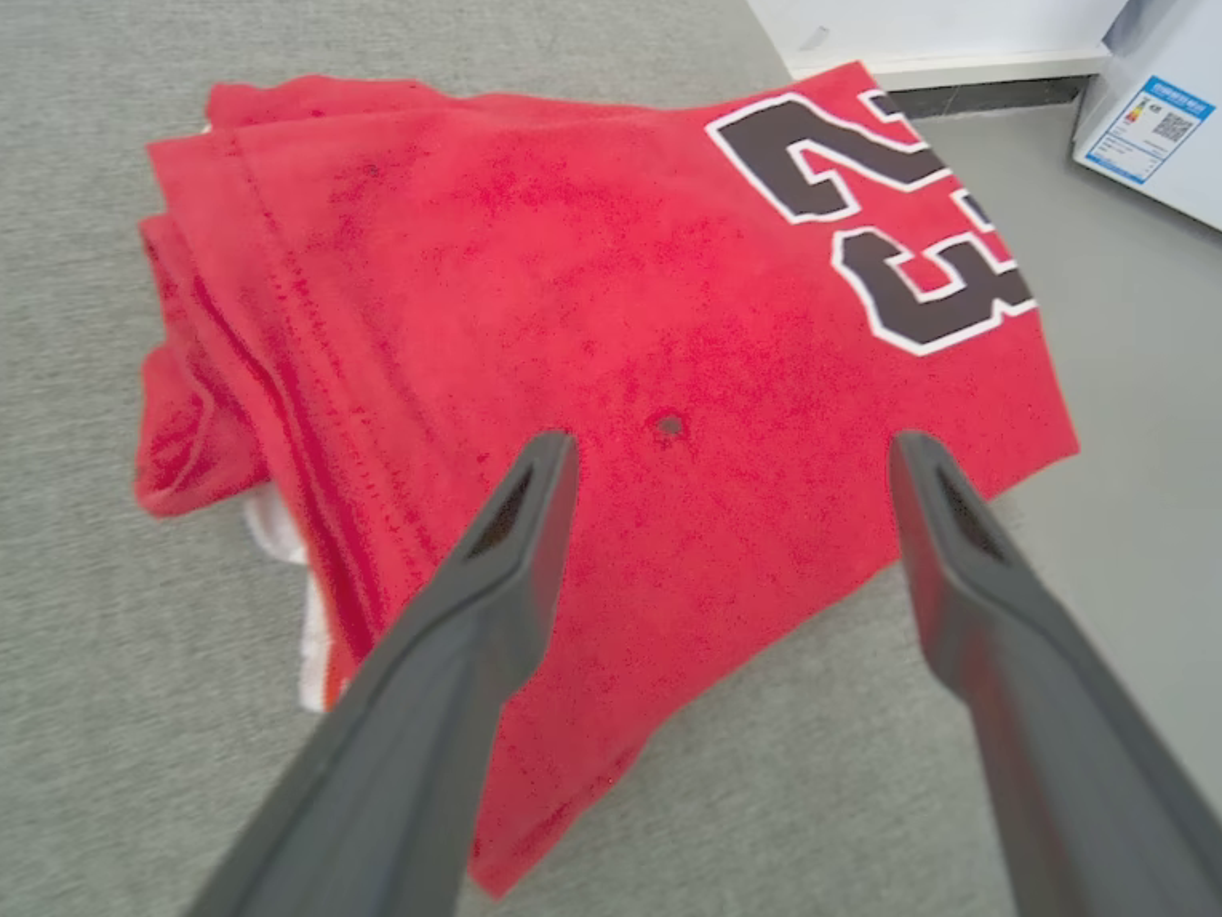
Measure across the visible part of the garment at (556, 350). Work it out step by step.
True size ≈ 18.7 cm
Edge pixels: (348, 80), (779, 639)
Size in the image = √((779 - 348)² + (639 - 80)²) = 706 px
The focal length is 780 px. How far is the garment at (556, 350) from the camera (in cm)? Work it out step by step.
Depth = focal length · true size / size in the image = 780 · 18.7 / 706 = 20.7 cm
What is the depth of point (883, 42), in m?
0.724
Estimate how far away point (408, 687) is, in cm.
7.0
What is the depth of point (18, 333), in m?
0.175
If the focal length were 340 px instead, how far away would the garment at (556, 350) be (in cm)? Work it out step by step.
Depth = focal length · true size / size in the image = 340 · 18.7 / 706 = 9.0 cm
